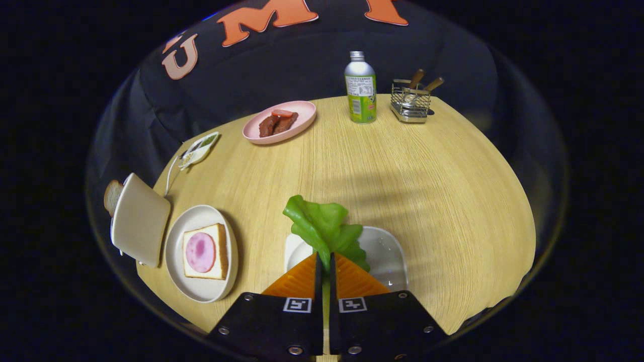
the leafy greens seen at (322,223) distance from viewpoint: 164 mm
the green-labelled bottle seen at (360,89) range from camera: 254 mm
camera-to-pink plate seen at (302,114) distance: 413 mm
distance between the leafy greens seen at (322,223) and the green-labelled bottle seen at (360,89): 278 mm
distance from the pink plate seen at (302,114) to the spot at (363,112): 185 mm
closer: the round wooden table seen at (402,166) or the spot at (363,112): The round wooden table seen at (402,166)
